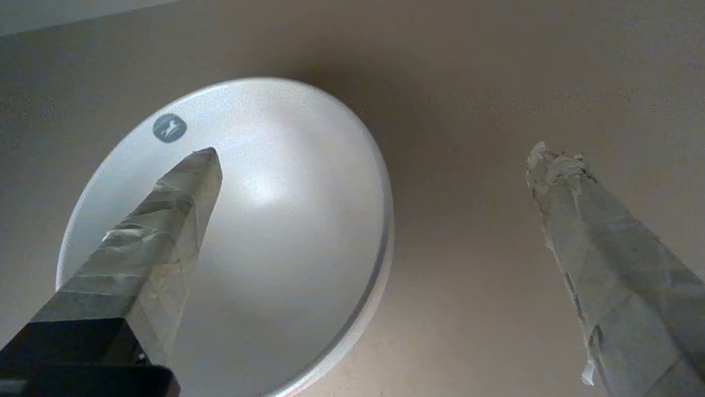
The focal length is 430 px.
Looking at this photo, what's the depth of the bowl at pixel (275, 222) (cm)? 20.0 cm
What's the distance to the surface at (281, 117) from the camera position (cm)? 17.9 cm
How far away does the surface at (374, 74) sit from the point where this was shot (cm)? 24.7 cm
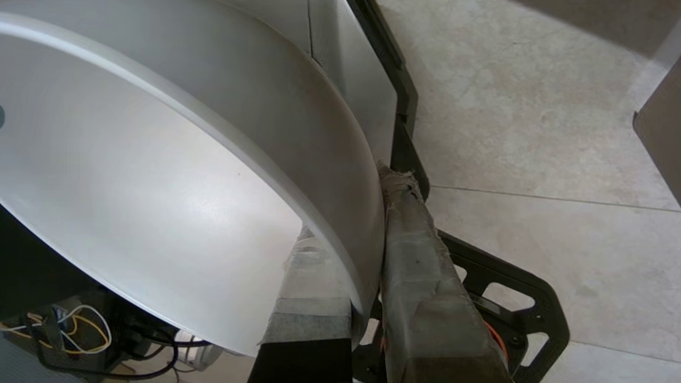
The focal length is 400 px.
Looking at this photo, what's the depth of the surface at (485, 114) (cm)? 65.6 cm
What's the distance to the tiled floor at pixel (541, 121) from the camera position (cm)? 63.3 cm
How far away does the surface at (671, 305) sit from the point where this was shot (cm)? 71.7 cm
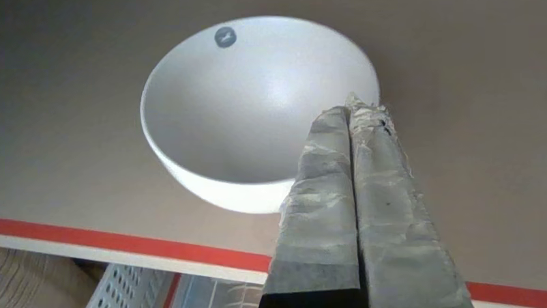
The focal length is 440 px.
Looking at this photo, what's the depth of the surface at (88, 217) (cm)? 26.4 cm
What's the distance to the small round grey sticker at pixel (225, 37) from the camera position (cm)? 26.4 cm
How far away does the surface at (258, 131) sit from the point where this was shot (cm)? 27.6 cm
